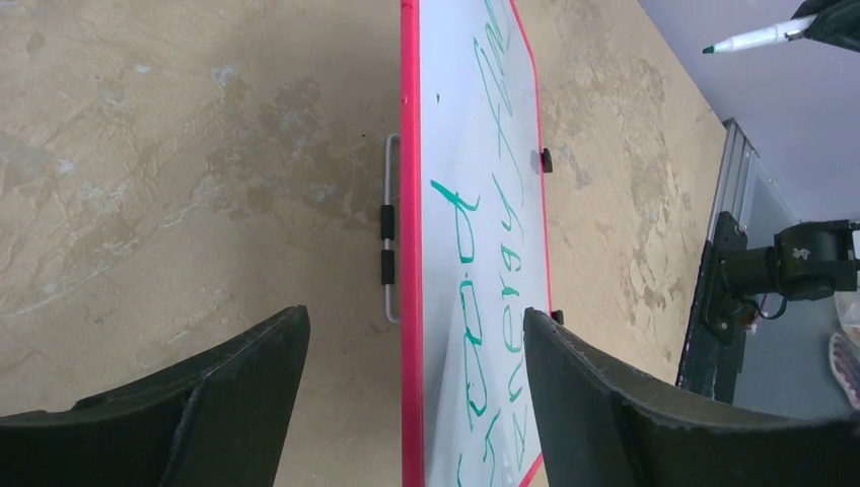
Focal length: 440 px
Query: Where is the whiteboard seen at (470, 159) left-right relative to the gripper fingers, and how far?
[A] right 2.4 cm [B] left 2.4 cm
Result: [A]
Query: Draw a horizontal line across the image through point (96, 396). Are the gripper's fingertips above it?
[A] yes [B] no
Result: [A]
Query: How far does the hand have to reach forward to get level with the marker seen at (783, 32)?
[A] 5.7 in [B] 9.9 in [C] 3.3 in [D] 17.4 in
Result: [A]
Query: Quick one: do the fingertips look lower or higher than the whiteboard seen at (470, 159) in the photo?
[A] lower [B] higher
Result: [A]
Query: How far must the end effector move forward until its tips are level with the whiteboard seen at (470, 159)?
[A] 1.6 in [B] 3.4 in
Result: [B]
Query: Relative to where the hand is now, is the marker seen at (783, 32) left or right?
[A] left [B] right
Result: [B]
